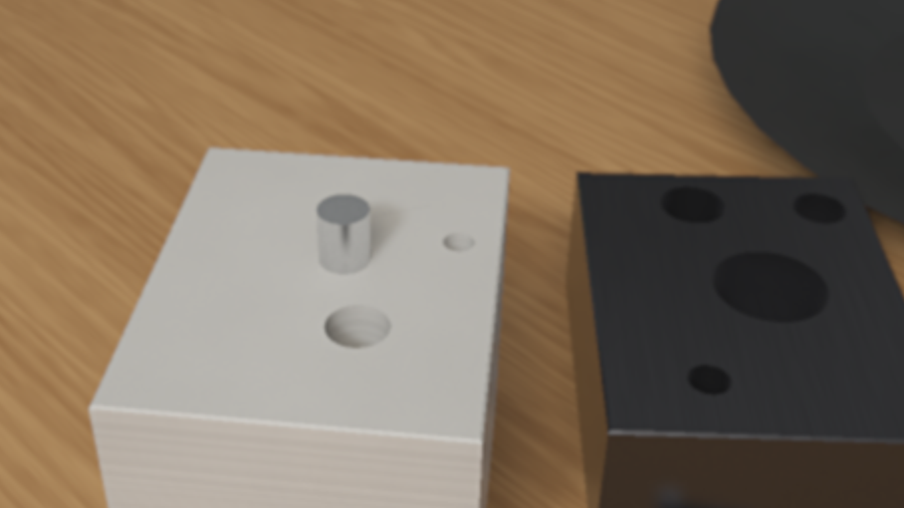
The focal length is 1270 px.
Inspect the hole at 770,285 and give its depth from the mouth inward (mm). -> 13
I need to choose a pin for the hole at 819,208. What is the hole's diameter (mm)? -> 13
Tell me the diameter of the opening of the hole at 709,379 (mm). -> 9
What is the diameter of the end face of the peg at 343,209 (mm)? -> 10
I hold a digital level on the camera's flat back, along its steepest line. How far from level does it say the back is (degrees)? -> 53
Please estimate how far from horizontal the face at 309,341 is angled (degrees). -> 0
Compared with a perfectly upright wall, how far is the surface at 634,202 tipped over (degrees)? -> 90
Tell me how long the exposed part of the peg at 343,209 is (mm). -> 12
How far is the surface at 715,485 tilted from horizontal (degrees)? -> 90
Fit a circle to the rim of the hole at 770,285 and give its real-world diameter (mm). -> 26
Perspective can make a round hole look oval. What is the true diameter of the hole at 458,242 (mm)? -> 6
